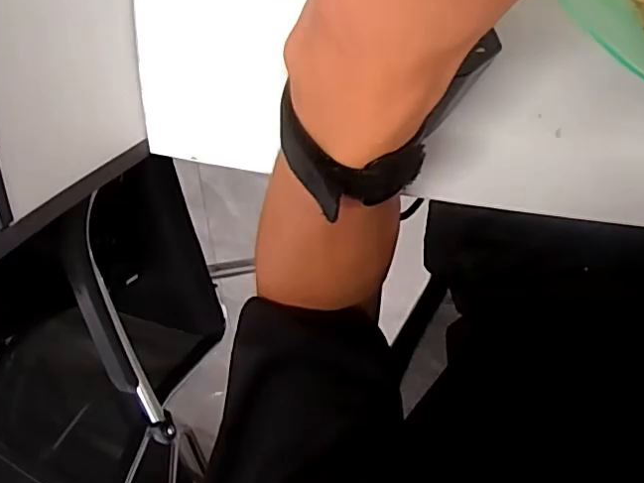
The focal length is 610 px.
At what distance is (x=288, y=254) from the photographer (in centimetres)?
32.4

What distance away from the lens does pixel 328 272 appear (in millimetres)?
318

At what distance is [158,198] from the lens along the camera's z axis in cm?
89.1

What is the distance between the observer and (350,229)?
0.295 m

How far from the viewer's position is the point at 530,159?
297mm

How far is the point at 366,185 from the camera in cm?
23.4
